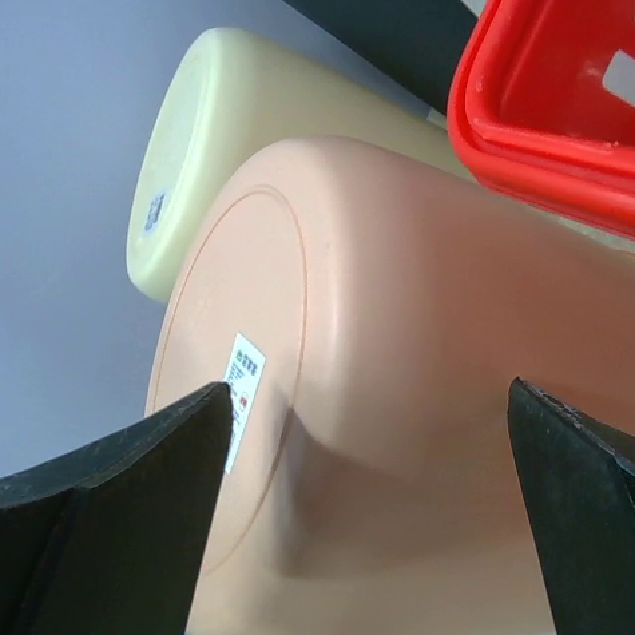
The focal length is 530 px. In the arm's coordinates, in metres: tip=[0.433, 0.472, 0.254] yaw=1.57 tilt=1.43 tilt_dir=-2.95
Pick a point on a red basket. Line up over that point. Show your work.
Red basket: pixel (607, 112)
Spot straight below the gripper: (368, 392)
Offset right in the picture ≈ 0.072 m
Offset up in the picture ≈ 0.062 m
Picture right, in the arm's axes = (cos(yaw), sin(yaw)) = (cos(1.57), sin(1.57)) = (0.001, 1.000)
Picture up, in the arm's axes = (-sin(yaw), cos(yaw)) = (-1.000, 0.001)
Move = offset right × picture right + offset up × picture up = 0.072 × (0.001, 1.000) + 0.062 × (-1.000, 0.001) = (-0.062, 0.072) m
New position = tip + move = (0.433, 0.472) + (-0.062, 0.072) = (0.371, 0.544) m
Length of the move = √((-0.062)² + 0.072²) = 0.095 m
Already lined up (within 0.02 m)? 0.095 ≥ 0.02, so no
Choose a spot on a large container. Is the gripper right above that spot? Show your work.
Large container: pixel (369, 297)
Spot straight below the gripper: (368, 392)
Offset right in the picture ≈ 0.018 m
Offset up in the picture ≈ 0.018 m
Picture right, in the arm's axes = (cos(yaw), sin(yaw)) = (cos(1.57), sin(1.57)) = (0.001, 1.000)
Picture up, in the arm's axes = (-sin(yaw), cos(yaw)) = (-1.000, 0.001)
Move = offset right × picture right + offset up × picture up = 0.018 × (0.001, 1.000) + 0.018 × (-1.000, 0.001) = (-0.018, 0.018) m
New position = tip + move = (0.433, 0.472) + (-0.018, 0.018) = (0.415, 0.490) m
Length of the move = √((-0.018)² + 0.018²) = 0.025 m
Lined up (within 0.02 m)? 0.025 ≥ 0.02, so no
